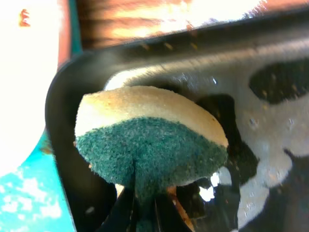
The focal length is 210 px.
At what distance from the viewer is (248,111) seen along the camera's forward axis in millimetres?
101

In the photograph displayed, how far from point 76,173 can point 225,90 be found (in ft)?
0.260

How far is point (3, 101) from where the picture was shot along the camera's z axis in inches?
4.98

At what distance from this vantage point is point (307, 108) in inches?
3.75

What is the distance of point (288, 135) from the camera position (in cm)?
10.0

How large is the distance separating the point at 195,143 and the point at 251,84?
4.2 centimetres

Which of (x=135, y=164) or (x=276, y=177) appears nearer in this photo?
(x=135, y=164)

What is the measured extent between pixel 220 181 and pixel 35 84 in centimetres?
11.4

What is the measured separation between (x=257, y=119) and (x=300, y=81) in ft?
0.076

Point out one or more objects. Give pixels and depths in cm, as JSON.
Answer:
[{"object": "sponge", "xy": [148, 139], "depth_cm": 7.7}]

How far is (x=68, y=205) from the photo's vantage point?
90mm

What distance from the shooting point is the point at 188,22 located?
0.097 metres

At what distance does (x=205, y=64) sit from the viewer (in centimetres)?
10.0

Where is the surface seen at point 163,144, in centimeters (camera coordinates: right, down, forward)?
(0.3, 1.1, 7.8)

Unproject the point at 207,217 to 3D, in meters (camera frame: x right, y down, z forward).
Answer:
(0.030, 0.057, 0.120)

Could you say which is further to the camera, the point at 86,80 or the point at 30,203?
the point at 30,203

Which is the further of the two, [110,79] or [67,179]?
[110,79]

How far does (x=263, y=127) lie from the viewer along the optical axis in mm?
102
